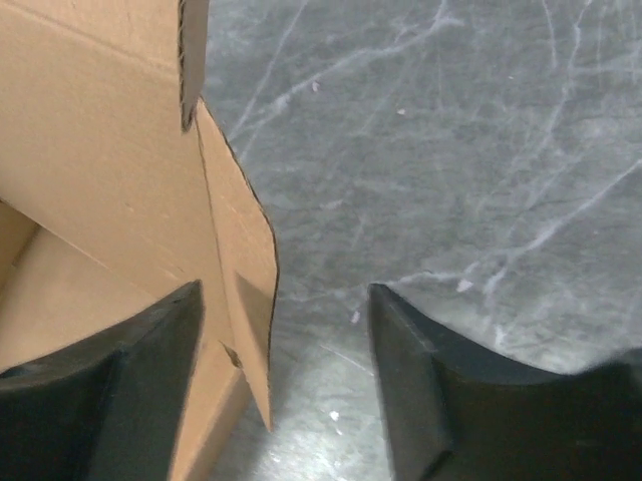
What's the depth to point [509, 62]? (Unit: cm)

30.4 centimetres.

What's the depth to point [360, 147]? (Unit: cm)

32.9 centimetres.

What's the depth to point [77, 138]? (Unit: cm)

18.6 centimetres.

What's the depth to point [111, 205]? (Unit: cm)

21.6 centimetres.

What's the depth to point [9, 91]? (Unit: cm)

19.1 centimetres.

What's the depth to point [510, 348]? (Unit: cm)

26.8 centimetres.

